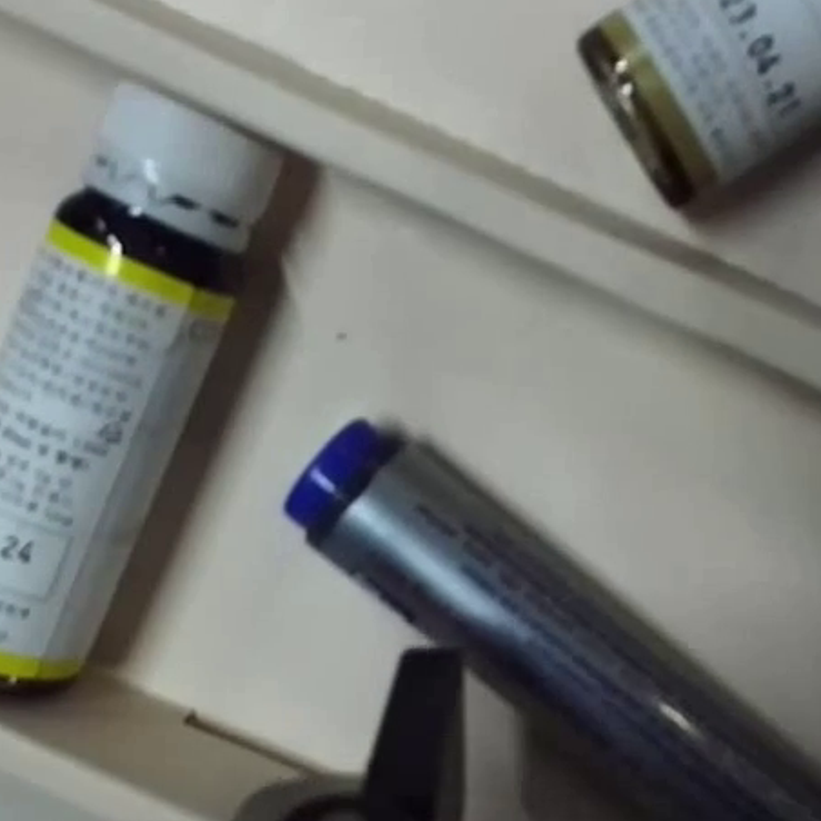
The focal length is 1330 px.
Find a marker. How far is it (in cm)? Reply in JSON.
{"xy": [398, 516], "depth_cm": 16.7}
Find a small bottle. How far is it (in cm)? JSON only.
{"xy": [131, 286], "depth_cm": 15.8}
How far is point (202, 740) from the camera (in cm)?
18.6
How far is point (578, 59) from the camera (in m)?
0.169
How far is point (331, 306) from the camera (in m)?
0.179
